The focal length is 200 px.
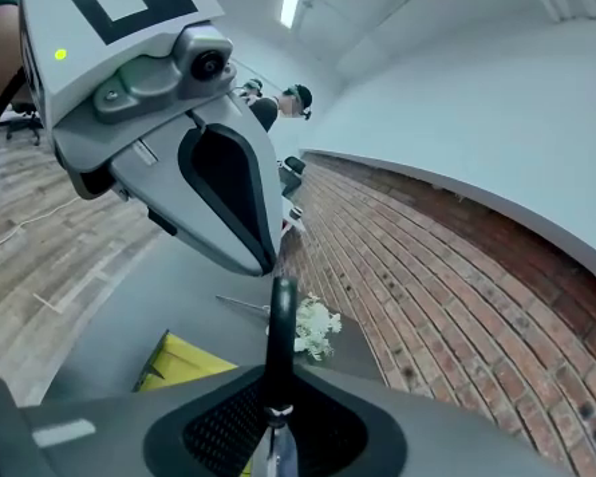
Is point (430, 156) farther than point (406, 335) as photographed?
Yes

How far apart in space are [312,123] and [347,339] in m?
3.933

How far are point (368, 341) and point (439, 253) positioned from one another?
1.480ft

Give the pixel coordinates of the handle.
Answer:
(280,311)

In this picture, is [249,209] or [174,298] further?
[174,298]

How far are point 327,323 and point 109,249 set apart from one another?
1505 millimetres

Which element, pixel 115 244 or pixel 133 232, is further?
pixel 133 232

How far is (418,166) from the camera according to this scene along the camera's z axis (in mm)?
891

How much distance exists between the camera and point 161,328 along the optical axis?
28.5 centimetres

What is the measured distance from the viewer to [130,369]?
0.648 ft

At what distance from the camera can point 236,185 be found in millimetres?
127

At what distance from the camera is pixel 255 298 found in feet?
1.730

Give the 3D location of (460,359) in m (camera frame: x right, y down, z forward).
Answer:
(0.494, 0.340, 0.456)

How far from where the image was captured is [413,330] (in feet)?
2.088

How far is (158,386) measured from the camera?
205 mm

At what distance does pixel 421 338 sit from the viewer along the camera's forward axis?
59.6 cm

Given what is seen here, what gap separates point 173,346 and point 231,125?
310 mm

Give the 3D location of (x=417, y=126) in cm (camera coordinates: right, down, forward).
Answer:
(70.1, -67.2, 106.8)
